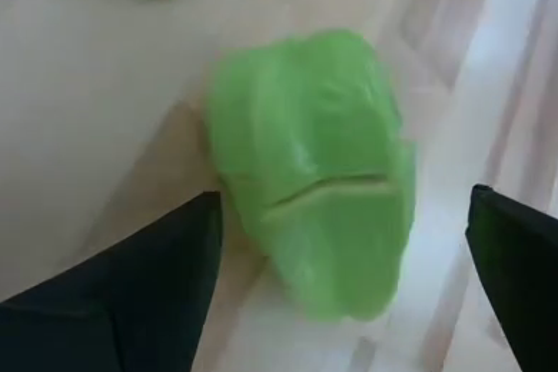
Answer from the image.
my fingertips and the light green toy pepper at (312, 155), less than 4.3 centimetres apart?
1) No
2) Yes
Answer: 2)
